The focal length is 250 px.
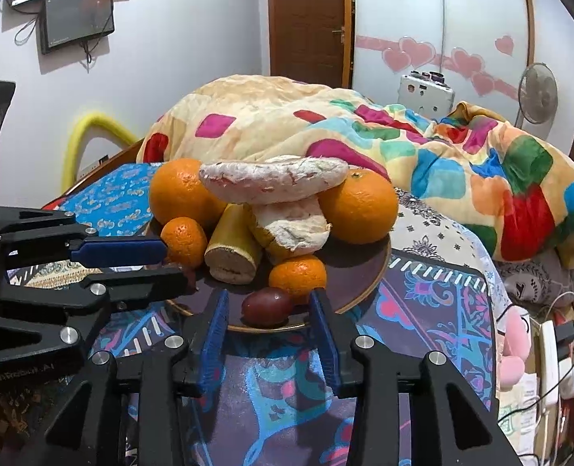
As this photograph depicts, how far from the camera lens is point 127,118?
1.096 metres

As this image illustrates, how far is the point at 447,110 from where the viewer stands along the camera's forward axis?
1.169 m

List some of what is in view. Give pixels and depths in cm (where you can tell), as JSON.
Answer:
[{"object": "dark round plate", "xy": [359, 278], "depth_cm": 15.5}, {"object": "wall screen", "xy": [76, 19]}, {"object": "fan", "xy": [537, 92]}, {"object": "door", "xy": [308, 24], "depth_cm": 185.0}]

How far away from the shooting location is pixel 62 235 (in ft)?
0.311

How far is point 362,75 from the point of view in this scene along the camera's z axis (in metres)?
1.586

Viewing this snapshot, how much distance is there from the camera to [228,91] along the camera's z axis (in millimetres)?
626

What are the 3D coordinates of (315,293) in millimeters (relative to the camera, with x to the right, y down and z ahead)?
(13, 28, 113)

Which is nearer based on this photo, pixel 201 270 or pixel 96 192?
pixel 201 270

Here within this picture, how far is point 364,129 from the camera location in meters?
0.566

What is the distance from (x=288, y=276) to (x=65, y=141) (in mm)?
1306

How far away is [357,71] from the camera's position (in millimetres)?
1582

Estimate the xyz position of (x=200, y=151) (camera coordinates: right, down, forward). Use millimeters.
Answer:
(-187, -182, 508)

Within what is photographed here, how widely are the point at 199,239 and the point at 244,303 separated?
0.180ft

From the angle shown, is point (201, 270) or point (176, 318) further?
point (201, 270)

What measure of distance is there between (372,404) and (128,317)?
15.9 centimetres

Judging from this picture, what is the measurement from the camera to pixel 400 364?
68 millimetres

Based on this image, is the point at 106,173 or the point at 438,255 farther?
the point at 106,173

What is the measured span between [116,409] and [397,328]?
0.512ft
